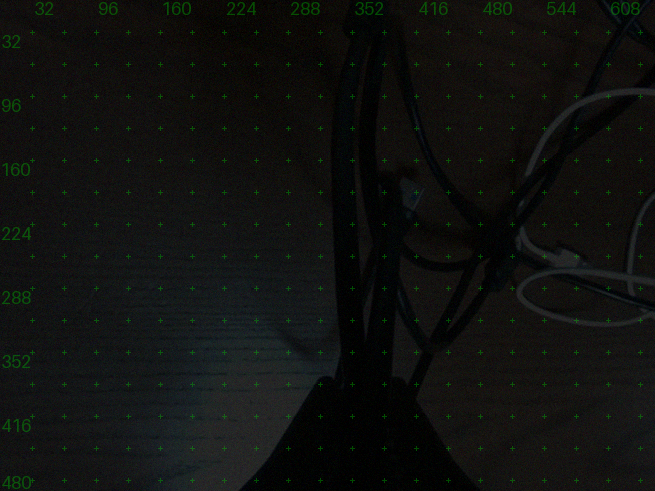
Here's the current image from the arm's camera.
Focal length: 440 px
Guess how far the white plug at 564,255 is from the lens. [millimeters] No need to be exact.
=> 241 mm
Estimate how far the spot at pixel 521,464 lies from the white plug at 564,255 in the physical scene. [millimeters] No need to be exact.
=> 135 mm
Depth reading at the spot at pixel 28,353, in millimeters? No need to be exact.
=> 195 mm
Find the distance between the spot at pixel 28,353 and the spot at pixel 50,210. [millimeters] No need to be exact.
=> 62 mm
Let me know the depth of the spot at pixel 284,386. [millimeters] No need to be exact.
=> 223 mm
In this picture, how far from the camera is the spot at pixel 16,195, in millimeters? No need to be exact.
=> 183 mm
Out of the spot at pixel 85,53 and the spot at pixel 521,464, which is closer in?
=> the spot at pixel 85,53
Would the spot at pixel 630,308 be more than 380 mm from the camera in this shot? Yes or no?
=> no
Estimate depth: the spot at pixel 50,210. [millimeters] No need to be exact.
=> 186 mm
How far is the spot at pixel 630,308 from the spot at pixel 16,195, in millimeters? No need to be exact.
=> 325 mm
